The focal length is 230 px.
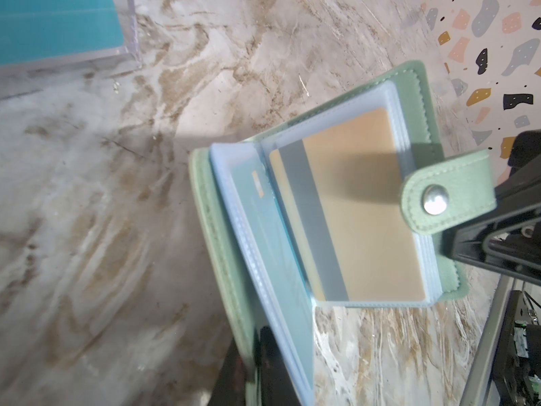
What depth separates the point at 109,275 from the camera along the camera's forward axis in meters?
0.087

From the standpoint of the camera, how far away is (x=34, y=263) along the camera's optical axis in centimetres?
7.5

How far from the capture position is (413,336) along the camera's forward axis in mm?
205

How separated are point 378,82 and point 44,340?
15.4 centimetres

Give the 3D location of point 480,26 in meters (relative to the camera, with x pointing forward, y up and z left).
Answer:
(0.527, 0.340, -0.431)

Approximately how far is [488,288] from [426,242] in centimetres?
35.4

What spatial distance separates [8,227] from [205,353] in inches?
3.50

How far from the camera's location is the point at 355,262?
0.109 m

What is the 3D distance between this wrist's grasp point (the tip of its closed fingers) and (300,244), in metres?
0.048

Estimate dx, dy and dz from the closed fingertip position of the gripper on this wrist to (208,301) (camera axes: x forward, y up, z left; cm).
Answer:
(1.7, 1.0, 2.3)

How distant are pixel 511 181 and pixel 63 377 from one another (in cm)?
20.0

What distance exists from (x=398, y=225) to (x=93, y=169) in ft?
0.433

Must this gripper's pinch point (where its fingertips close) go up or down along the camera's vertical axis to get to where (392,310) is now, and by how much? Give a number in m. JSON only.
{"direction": "down", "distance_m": 0.029}

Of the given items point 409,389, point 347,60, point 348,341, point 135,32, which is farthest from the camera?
point 347,60

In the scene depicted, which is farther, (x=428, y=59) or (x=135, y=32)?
(x=428, y=59)

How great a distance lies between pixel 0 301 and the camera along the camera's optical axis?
0.068 metres

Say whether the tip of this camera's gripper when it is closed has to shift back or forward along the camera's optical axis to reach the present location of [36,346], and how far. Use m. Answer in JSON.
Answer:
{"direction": "back", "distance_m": 0.021}

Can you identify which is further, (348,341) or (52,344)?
(348,341)

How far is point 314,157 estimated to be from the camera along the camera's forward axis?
0.104m

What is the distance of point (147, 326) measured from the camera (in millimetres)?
91

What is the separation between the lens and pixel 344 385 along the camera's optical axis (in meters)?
0.146

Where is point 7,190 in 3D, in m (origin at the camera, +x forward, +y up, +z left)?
(0.076, 0.004, 0.096)

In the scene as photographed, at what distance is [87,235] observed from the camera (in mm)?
86

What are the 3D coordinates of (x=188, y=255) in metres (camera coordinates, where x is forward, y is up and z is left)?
(0.108, -0.024, 0.041)

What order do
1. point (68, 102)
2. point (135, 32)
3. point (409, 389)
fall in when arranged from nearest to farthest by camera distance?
point (68, 102)
point (135, 32)
point (409, 389)

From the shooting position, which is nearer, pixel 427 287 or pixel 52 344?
pixel 52 344

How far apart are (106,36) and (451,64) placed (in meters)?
0.707
